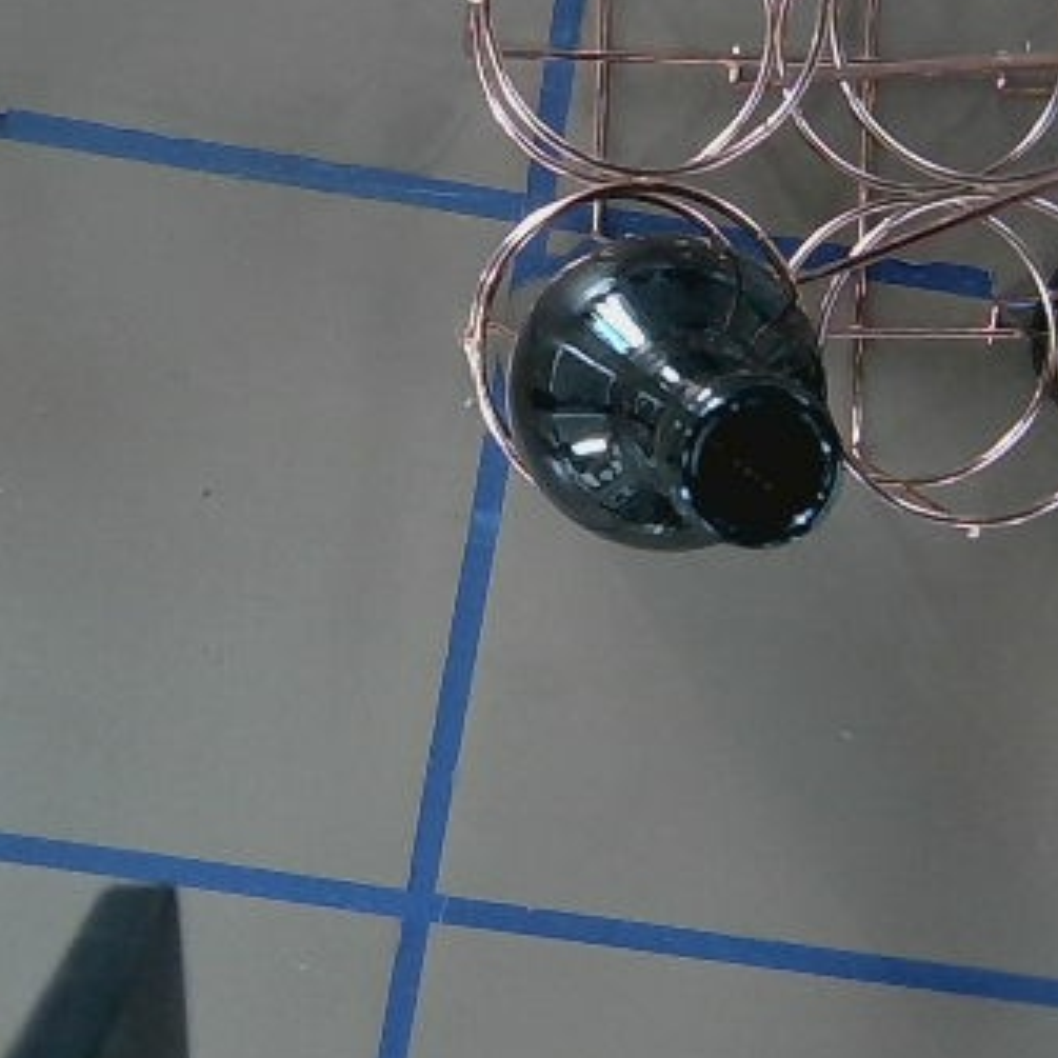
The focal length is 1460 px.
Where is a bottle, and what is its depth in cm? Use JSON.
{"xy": [715, 459], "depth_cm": 22.8}
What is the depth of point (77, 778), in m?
0.485
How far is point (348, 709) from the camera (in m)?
0.487
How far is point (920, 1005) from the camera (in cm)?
50.3
